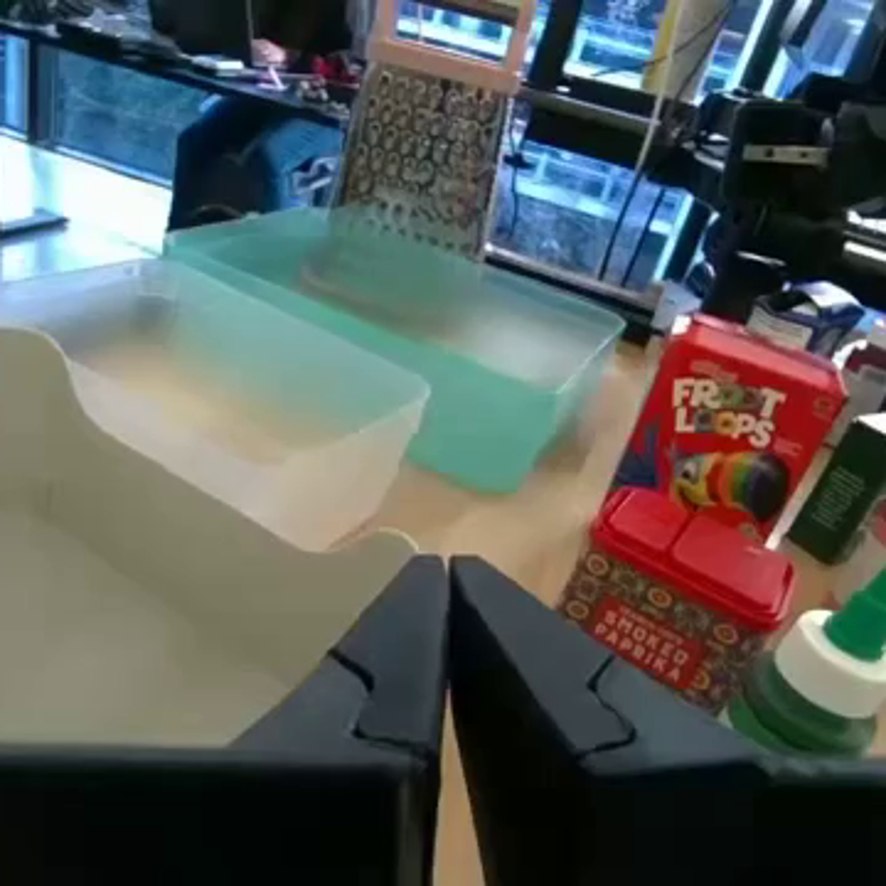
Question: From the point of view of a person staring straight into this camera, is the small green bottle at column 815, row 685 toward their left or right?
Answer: left

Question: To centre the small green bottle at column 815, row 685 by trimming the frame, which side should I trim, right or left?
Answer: left

